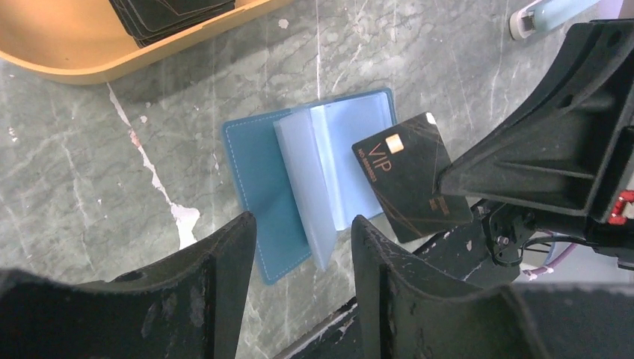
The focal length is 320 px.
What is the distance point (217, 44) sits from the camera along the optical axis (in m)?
0.201

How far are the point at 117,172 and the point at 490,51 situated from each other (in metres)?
0.359

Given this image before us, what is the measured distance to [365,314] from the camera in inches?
4.29

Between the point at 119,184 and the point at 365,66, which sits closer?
the point at 119,184

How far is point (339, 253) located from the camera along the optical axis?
0.873 ft

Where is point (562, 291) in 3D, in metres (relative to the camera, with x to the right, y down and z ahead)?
(0.025, 0.011, 0.033)

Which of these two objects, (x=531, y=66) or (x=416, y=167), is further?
(x=531, y=66)

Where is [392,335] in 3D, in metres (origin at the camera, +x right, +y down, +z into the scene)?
(0.017, 0.035, 0.073)

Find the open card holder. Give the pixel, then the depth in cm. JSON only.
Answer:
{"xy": [258, 164], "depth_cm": 21.8}

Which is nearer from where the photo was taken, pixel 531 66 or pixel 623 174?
pixel 623 174

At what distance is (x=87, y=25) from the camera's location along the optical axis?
16.7 centimetres

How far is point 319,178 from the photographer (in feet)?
0.782

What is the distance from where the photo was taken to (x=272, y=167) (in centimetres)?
22.4

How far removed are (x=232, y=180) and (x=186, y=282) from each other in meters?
0.147

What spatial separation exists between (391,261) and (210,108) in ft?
0.522

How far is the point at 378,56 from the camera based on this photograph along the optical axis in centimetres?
26.4

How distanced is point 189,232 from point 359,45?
7.41 inches

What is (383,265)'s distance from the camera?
8.7 cm
